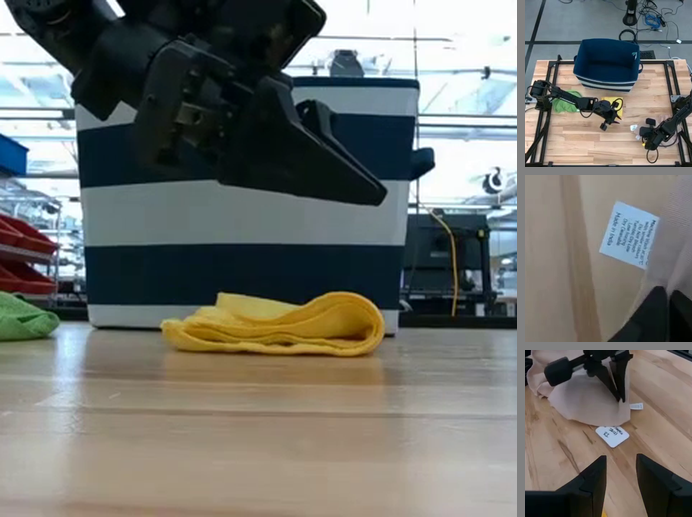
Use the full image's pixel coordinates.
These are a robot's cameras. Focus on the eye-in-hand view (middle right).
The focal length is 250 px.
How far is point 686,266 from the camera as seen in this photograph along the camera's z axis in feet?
0.32

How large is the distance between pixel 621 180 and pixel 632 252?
32mm

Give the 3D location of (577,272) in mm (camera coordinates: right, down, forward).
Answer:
(-13, 6, 109)

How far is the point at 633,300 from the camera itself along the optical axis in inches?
3.97

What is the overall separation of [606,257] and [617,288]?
1.3cm

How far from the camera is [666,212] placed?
0.325ft

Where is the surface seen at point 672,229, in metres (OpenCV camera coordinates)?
(0.026, -0.012, 0.098)

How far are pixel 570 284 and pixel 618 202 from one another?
41 millimetres

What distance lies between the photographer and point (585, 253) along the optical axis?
0.355 feet

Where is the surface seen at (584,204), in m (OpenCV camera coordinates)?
(-0.010, -0.023, 0.109)

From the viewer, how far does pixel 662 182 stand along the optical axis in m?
0.10

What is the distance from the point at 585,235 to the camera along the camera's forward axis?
0.11m

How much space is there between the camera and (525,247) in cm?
11.4

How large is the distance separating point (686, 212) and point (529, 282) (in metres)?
0.07

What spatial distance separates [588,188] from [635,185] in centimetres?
2.1

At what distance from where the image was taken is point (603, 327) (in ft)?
0.35

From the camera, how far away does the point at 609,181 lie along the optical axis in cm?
10.7
